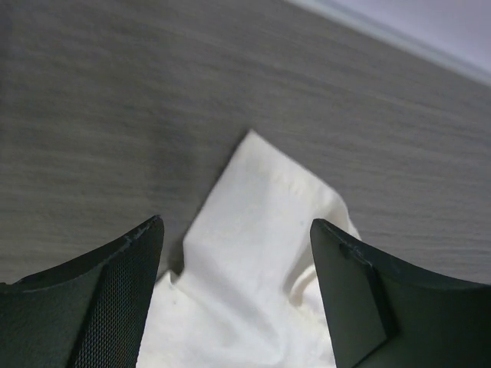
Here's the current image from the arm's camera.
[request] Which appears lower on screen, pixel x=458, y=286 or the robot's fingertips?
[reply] Pixel x=458, y=286
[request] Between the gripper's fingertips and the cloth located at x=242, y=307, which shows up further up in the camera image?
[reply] The gripper's fingertips
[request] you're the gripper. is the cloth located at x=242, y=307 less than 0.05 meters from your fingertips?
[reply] No
